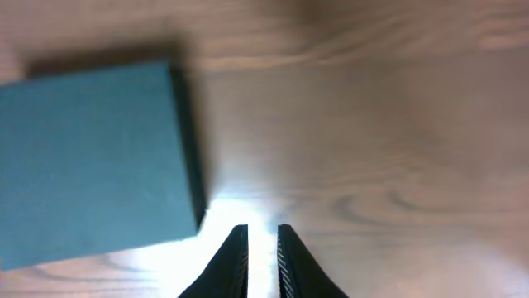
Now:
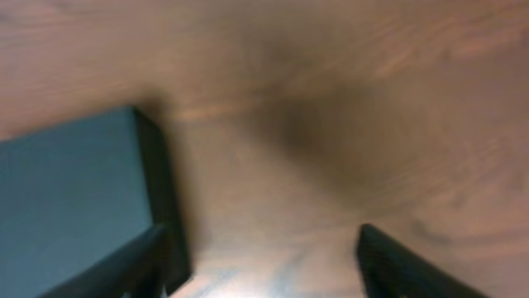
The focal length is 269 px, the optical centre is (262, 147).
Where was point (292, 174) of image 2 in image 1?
[301, 136]
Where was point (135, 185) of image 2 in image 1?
[174, 144]
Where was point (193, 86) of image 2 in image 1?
[218, 31]
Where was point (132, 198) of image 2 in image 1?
[171, 155]
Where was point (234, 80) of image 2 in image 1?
[260, 32]
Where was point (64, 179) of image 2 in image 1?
[105, 129]
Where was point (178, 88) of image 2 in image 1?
[202, 31]
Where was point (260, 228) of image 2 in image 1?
[267, 177]
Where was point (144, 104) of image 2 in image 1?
[165, 43]
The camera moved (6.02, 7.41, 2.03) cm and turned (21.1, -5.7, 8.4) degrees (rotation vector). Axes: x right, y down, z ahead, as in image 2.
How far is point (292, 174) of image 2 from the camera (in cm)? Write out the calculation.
Same point in image 1: (301, 136)
Lens distortion: small
Corrected for the turn = (301, 136) rotated by (-21.1, 5.7, -8.4) degrees = (337, 231)
Parallax in y = 231 - 174 = 57 px
Pixels from centre = 231 - 147 = 84 px
Depth = (focal length * move down - pixels from centre * move ahead) / parallax = (269 * 7.41 - 84 * 2.03) / 57 = (1993.29 - 170.52) / 57 = 1822.77 / 57 = 32.0 cm
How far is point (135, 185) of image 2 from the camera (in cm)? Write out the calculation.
Same point in image 1: (174, 144)
Lens distortion: small
Corrected for the turn = (174, 144) rotated by (-21.1, 5.7, -8.4) degrees = (206, 258)
Parallax in y = 258 - 185 = 73 px
Pixels from centre = 258 - 147 = 111 px
Depth = (focal length * move down - pixels from centre * move ahead) / parallax = (269 * 7.41 - 111 * 2.03) / 73 = (1993.29 - 225.33) / 73 = 1767.96 / 73 = 24.2 cm
